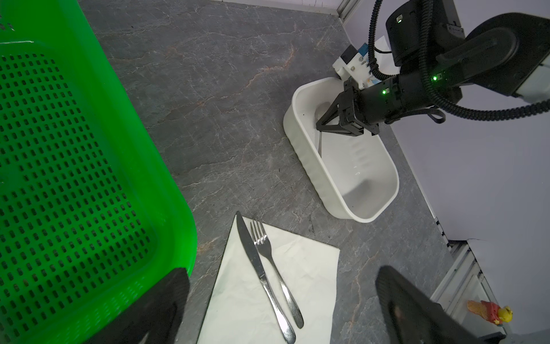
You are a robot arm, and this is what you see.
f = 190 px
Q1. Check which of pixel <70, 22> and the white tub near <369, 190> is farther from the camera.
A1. the white tub near <369, 190>

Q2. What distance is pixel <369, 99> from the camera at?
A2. around 29.9 cm

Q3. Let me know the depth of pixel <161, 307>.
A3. around 8.1 cm

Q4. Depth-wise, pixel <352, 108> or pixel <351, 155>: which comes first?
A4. pixel <352, 108>

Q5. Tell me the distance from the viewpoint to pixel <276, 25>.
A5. around 44.9 cm

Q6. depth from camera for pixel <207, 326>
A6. around 24.2 cm

